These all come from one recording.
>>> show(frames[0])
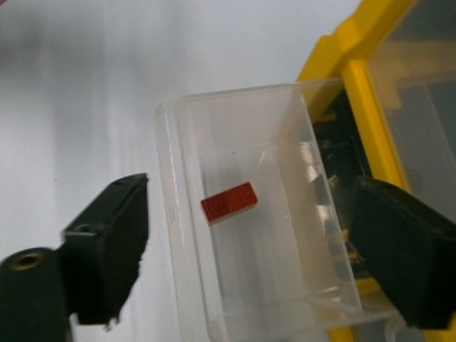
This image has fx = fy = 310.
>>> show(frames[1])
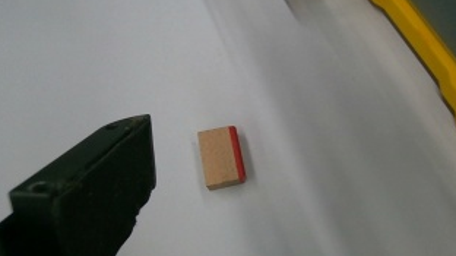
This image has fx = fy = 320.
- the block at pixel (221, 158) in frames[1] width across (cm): 2.5
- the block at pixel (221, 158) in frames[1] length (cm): 3.7
